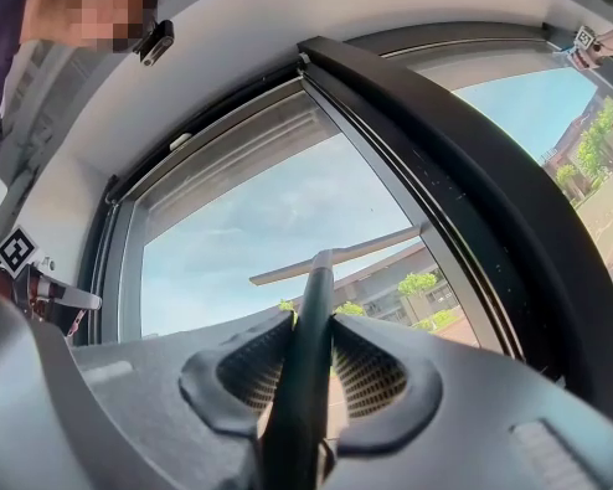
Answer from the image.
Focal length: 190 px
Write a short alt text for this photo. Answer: Gripper holding a squeegee-like tool up to a window
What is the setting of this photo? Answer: Indoors, in front of a large window
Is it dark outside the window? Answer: No, it is bright daylight outside.
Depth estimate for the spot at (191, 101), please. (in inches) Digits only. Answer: 18
